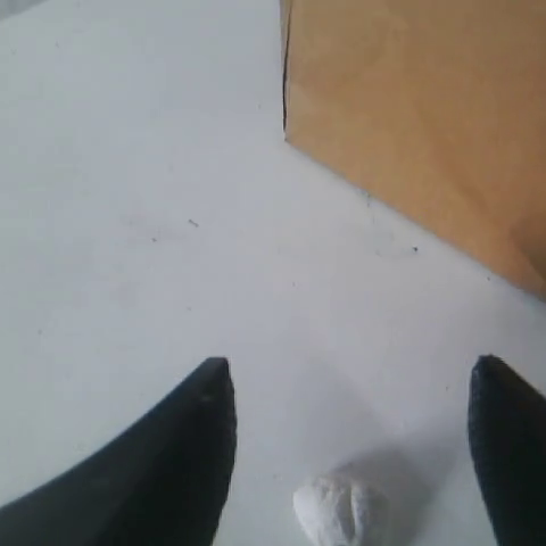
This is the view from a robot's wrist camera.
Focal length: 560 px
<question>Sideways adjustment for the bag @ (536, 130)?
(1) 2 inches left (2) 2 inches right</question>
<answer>2</answer>
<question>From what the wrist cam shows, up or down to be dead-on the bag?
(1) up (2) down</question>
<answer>1</answer>
